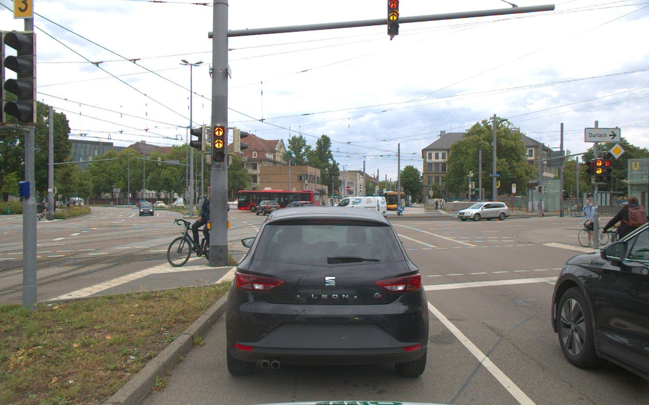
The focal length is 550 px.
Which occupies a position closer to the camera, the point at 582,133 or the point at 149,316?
the point at 149,316

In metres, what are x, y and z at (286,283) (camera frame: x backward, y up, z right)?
(-4.19, -0.62, -0.33)

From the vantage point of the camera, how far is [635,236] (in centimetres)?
469

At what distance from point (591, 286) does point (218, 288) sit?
19.2 ft

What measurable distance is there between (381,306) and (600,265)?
223cm

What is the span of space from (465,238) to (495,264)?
10549 millimetres

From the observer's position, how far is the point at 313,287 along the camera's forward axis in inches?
163

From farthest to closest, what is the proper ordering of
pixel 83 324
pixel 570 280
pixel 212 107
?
pixel 212 107
pixel 83 324
pixel 570 280

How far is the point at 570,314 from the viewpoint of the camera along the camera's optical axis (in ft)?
18.0

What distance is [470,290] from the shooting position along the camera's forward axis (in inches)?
385

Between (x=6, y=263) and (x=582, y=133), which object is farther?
(x=582, y=133)

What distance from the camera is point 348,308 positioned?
411cm

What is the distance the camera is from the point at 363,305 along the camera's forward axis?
4208mm

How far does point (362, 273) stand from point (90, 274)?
32.3 ft

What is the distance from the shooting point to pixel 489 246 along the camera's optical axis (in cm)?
2115

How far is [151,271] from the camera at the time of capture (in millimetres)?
12197

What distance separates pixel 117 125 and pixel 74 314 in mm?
23373

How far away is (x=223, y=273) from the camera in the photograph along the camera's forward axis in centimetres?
1163

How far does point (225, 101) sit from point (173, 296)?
5.86 meters

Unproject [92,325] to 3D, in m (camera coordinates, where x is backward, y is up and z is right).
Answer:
(-6.24, -1.38, -2.72)

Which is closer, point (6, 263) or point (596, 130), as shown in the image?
point (6, 263)

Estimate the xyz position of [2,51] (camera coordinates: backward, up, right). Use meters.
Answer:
(-6.65, 1.72, -3.99)

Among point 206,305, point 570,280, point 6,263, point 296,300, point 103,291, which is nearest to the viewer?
point 296,300
